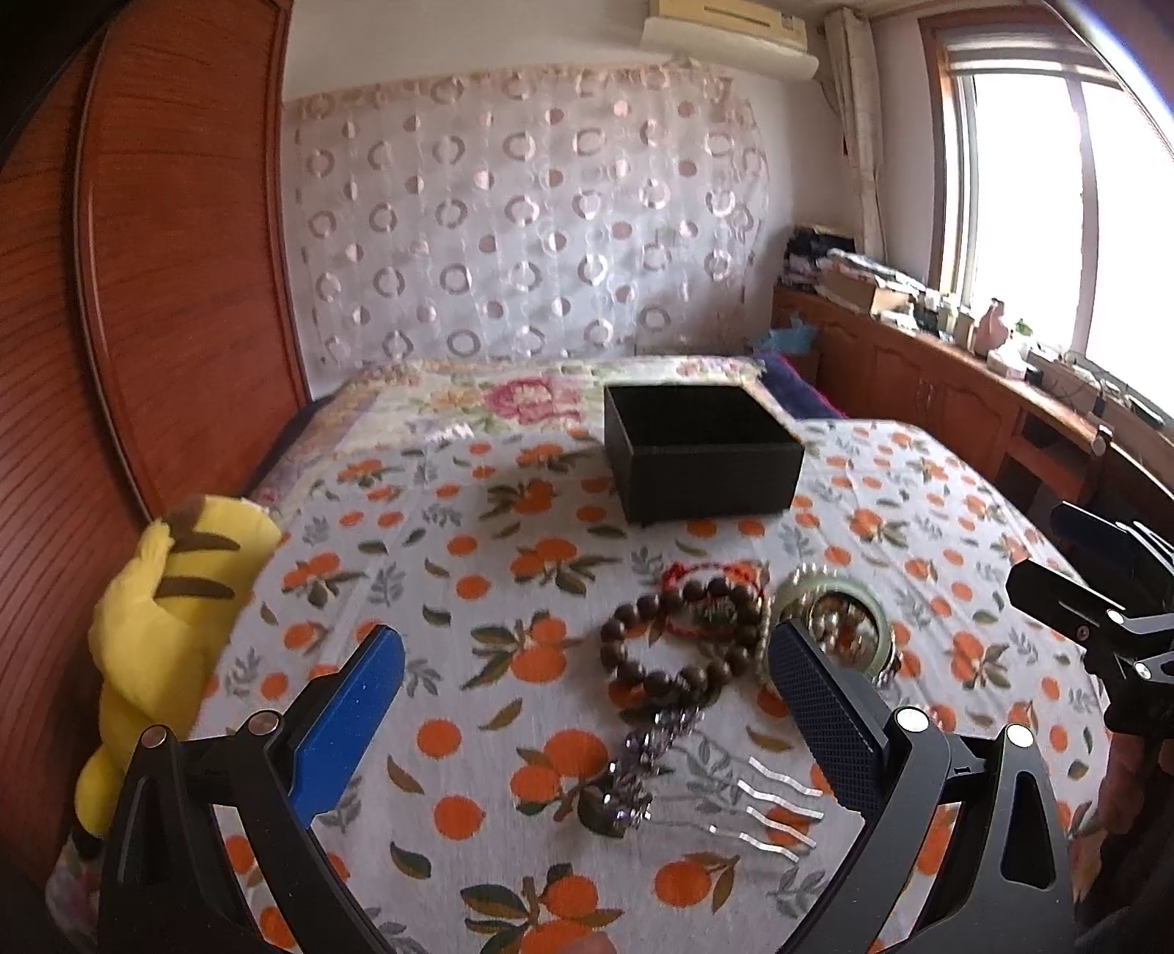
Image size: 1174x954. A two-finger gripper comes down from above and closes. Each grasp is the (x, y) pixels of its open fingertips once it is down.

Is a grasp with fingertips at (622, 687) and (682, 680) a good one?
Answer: No

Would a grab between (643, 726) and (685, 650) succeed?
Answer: Yes

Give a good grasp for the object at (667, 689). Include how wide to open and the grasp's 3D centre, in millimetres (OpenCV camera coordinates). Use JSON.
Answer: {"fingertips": [[631, 713], [660, 659]], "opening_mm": 35, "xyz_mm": [29, 88, 200]}

